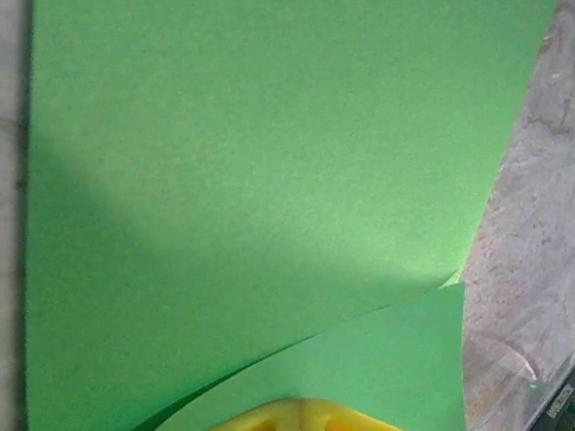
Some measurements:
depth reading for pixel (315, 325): 0.09 metres.
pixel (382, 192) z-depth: 0.09 metres.
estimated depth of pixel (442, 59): 0.09 metres.
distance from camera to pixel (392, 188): 0.09 metres.
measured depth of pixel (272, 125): 0.07 metres.
